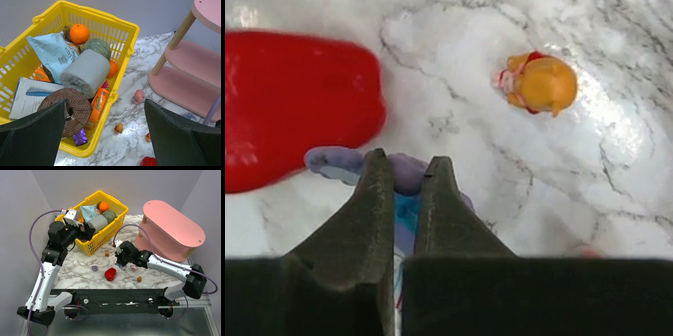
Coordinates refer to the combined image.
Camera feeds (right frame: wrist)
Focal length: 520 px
Input: What does the yellow-orange figurine at <539, 83> measure across, in cm? Just the number.
Output: 2.6
